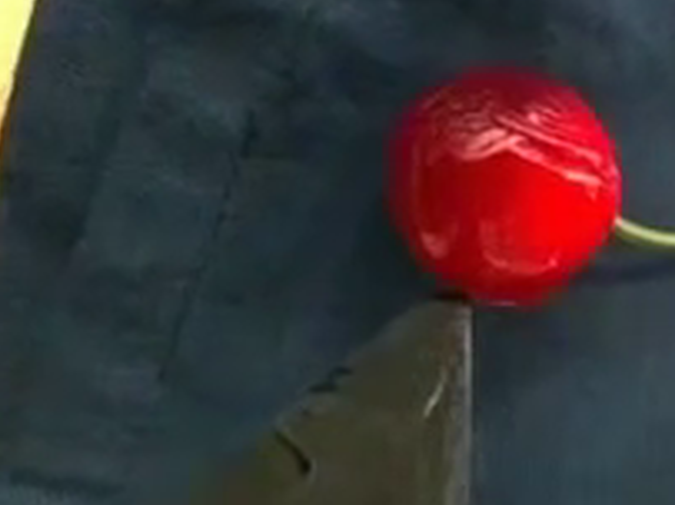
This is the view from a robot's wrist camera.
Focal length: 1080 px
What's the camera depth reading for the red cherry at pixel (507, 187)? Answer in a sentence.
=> The z-distance from the camera to the red cherry at pixel (507, 187) is 3.9 inches.
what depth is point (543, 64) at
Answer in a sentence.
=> The picture puts point (543, 64) at a depth of 4.2 inches.
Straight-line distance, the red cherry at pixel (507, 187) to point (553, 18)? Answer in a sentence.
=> Point (553, 18) lies at a distance from the red cherry at pixel (507, 187) of about 0.8 inches.
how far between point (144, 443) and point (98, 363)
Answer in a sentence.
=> Measured in 3D, the distance from point (144, 443) to point (98, 363) is 0.4 inches.
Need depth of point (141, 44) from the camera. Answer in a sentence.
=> Point (141, 44) lies at roughly 3.9 inches from the camera.
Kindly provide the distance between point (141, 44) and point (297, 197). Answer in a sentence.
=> A straight line from point (141, 44) to point (297, 197) would be 0.8 inches long.
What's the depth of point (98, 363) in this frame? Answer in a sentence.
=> From where the picture was taken, point (98, 363) is about 4.5 inches away.
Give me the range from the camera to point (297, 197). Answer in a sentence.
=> Along the camera's viewing axis, point (297, 197) is 4.3 inches out.
